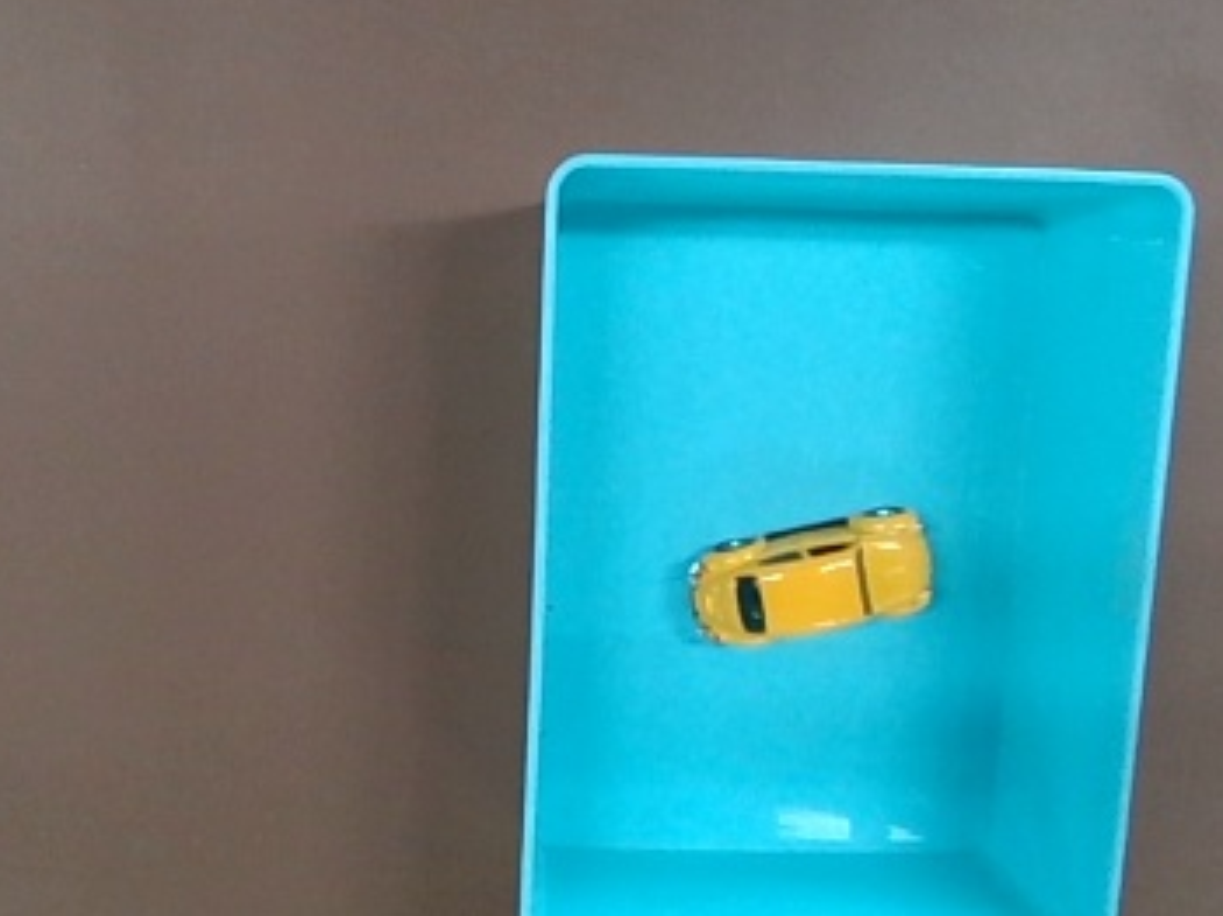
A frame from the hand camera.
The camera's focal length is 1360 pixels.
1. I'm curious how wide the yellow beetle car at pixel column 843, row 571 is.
Roughly 1.8 inches.
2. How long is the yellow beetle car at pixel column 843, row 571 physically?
Roughly 4.1 inches.
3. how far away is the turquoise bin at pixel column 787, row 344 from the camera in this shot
Roughly 23.8 inches.
